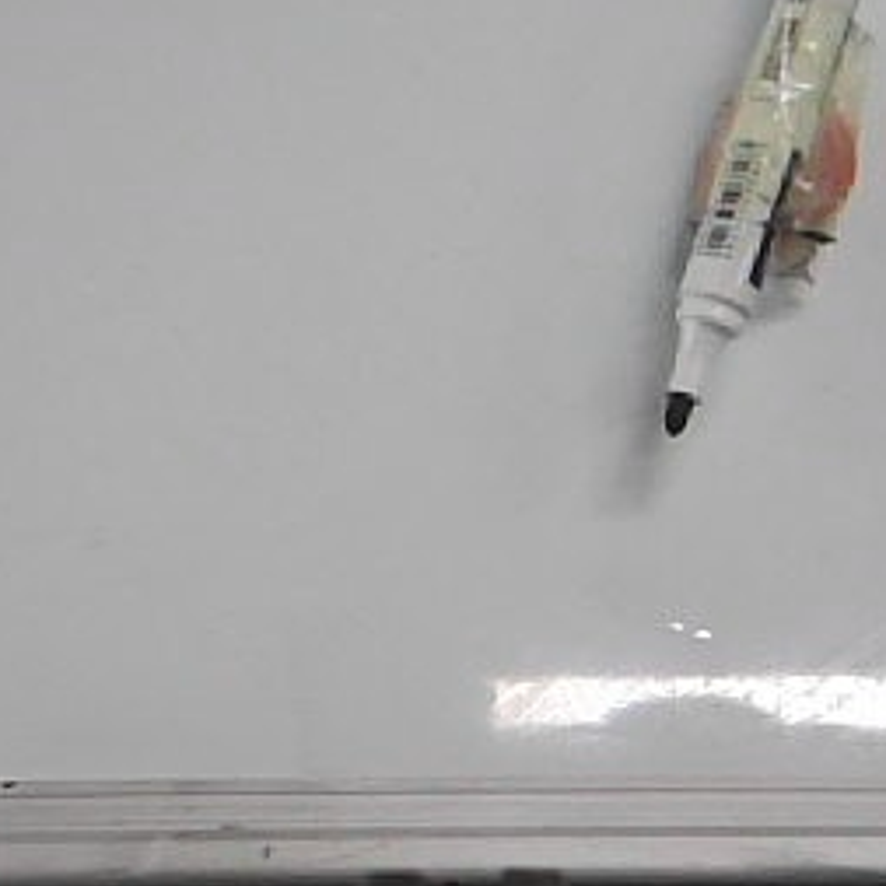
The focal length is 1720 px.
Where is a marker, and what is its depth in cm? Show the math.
Pixel: (782, 155)
Opposite edges: (739, 84), (853, 129)
Span in pixels = sqrt((853 - 739)^2 + (129 - 84)^2) = 123 px
True span: about 2.5 cm
Distance from the camera = focal length * true span / span in pixels = 1720 * 2.5 / 123 = 35.0 cm
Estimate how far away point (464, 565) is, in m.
0.331
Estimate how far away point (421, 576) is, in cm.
33.0
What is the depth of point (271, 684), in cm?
32.5
